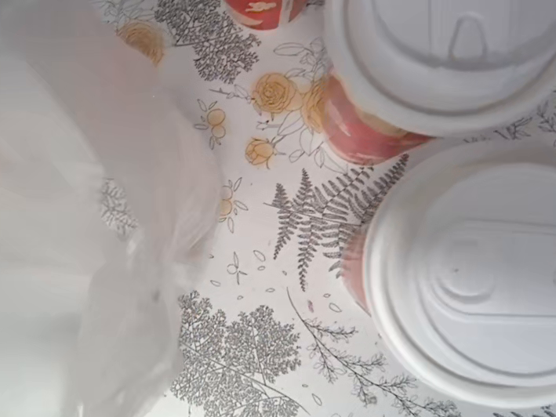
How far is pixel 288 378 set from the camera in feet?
1.227

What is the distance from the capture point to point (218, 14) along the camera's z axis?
0.392m

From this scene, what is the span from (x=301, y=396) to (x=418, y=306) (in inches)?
7.61

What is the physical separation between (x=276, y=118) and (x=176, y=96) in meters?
0.073

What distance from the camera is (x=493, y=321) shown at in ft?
0.667

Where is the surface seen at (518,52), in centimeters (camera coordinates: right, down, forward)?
(7.7, -4.9, 21.2)

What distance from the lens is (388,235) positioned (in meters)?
0.213

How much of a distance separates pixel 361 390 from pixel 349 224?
4.10 inches

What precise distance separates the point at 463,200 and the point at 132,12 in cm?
28.4

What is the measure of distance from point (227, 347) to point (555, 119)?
25.1 centimetres

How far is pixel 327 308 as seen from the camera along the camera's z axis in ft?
1.247

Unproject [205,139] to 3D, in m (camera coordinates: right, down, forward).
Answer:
(-0.054, -0.046, 0.382)

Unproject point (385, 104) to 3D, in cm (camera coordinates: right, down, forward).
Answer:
(3.7, -3.6, 21.9)

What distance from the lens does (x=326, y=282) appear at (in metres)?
0.382

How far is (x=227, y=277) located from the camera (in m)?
0.377

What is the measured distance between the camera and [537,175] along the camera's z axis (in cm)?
20.8

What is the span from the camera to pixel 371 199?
15.22 inches
